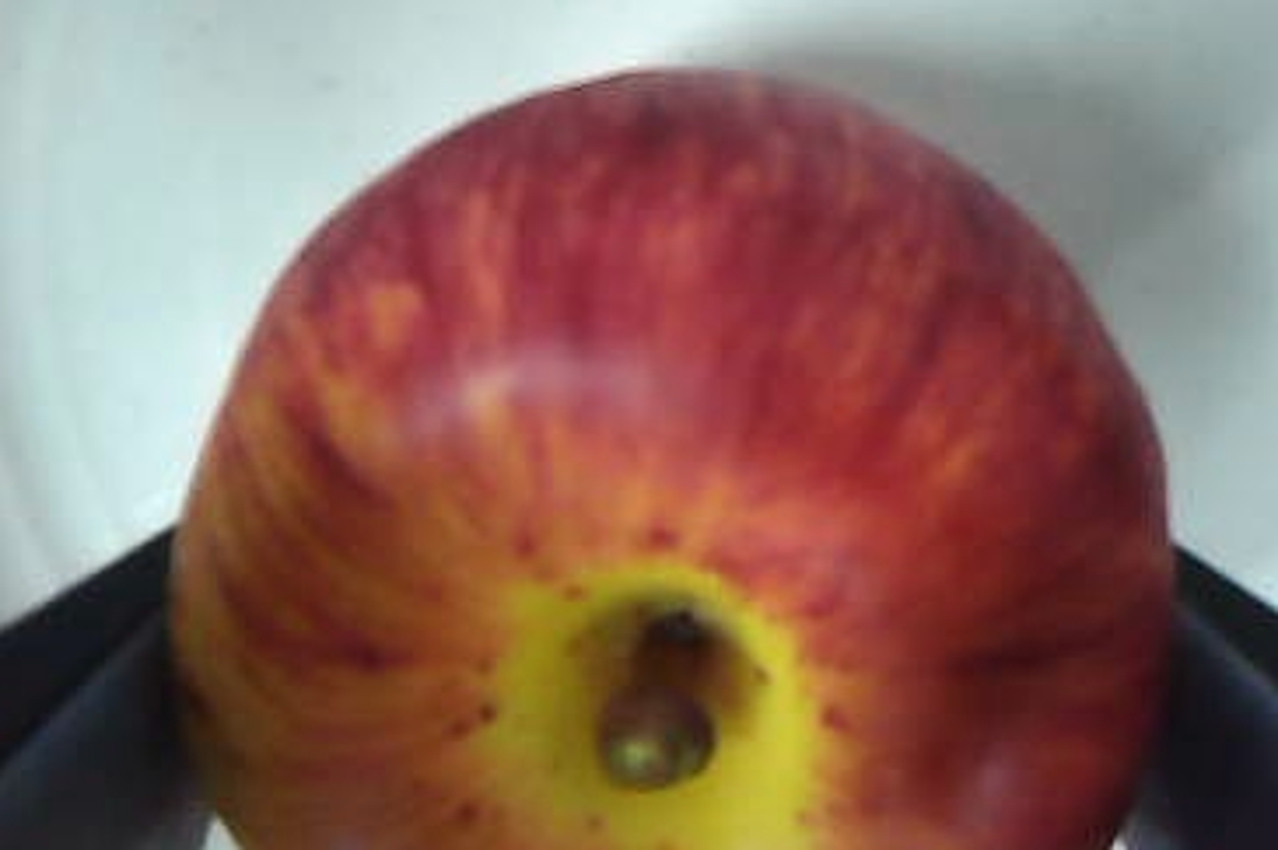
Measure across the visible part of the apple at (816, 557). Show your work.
Physical size ≈ 6.2 cm
Endpoints: (176, 557), (1171, 557)
Apparent size = 1171 - 176 = 995 px
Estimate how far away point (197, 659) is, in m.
0.098
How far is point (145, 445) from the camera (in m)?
0.165
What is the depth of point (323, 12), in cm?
16.2
